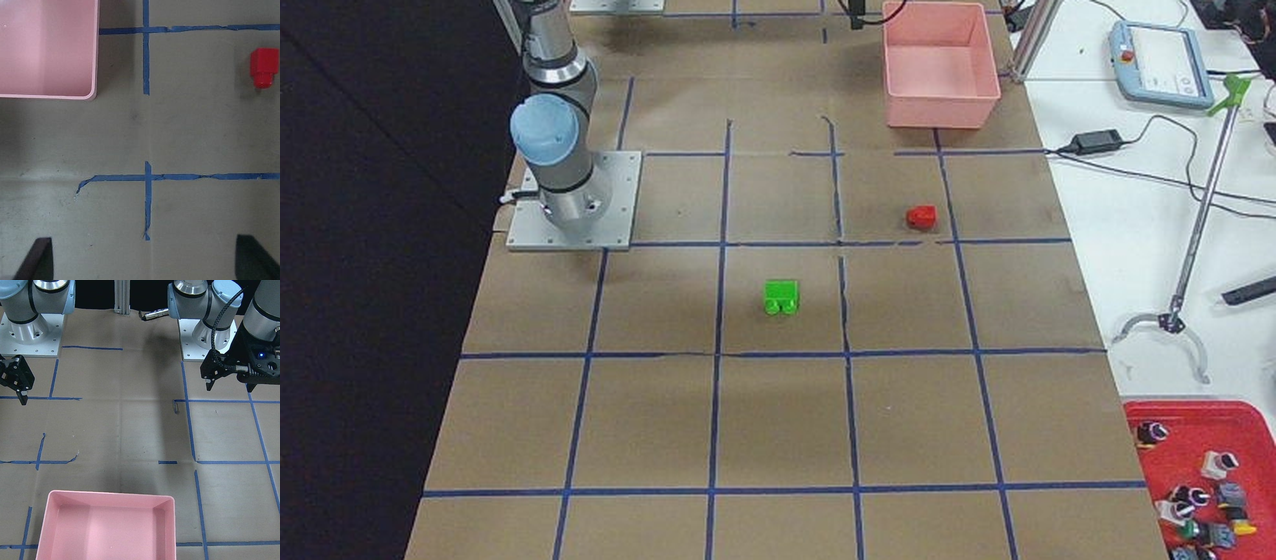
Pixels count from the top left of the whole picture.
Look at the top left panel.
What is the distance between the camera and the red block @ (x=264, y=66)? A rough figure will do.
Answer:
about 45 centimeters
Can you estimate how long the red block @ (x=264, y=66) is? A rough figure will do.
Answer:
about 6 centimeters
